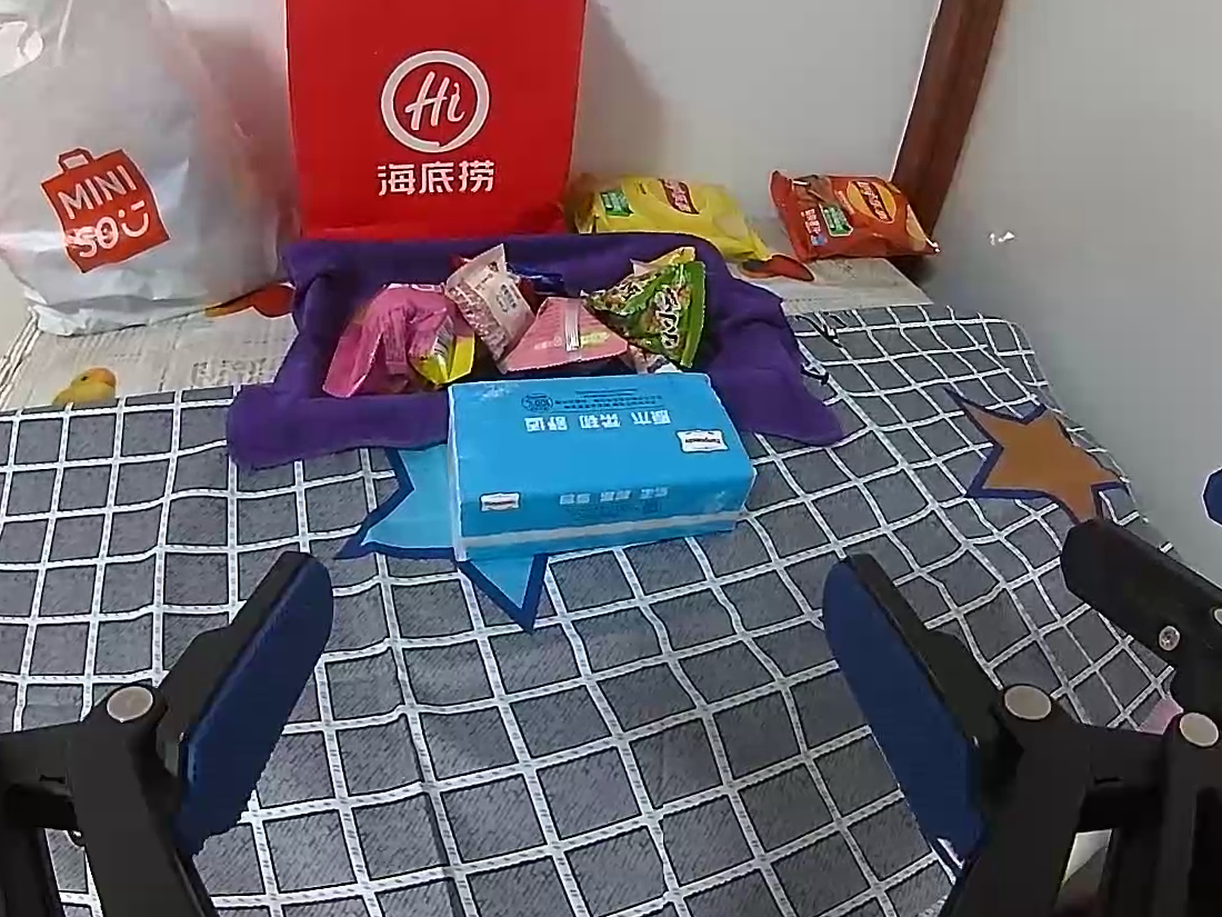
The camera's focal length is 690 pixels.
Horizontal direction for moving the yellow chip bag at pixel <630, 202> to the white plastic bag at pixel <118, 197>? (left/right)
left

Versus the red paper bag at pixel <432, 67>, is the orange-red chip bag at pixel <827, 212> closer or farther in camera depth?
farther

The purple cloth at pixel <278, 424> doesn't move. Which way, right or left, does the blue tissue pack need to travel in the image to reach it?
left

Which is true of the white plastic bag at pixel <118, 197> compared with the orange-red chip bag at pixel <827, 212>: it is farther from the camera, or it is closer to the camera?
closer

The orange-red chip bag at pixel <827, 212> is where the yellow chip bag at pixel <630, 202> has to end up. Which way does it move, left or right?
right

